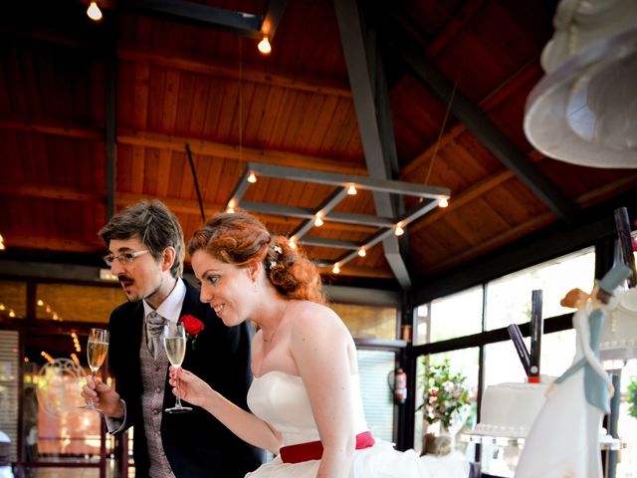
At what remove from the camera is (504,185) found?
26.1 feet

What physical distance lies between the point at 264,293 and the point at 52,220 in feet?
27.4

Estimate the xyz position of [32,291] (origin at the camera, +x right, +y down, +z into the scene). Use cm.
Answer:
(-383, 70, 965)

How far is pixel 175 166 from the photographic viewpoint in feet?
29.2

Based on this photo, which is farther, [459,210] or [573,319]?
[459,210]

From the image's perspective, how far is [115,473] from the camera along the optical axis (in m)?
8.98

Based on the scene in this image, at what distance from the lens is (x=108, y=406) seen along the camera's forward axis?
8.13ft

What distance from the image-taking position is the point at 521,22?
630 cm

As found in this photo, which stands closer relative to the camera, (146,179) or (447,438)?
(447,438)

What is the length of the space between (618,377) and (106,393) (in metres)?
1.65

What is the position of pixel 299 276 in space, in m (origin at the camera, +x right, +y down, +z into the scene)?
(-0.05, 0.10, 2.03)

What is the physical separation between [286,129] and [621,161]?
764cm

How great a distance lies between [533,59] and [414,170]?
8.87 feet

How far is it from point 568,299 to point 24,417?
9354 millimetres

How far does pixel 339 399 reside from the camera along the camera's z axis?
65.6 inches

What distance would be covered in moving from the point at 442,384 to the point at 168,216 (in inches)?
283

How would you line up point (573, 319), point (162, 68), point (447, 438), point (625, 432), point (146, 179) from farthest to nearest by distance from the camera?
point (146, 179)
point (162, 68)
point (625, 432)
point (447, 438)
point (573, 319)

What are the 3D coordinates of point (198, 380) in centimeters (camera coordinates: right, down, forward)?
(-34, 40, 205)

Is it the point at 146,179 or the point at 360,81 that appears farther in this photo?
the point at 146,179

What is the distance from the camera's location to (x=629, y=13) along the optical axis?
771 mm

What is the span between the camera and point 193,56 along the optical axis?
7.54 meters

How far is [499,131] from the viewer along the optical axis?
23.2 ft

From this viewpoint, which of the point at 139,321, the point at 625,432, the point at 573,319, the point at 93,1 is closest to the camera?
the point at 573,319
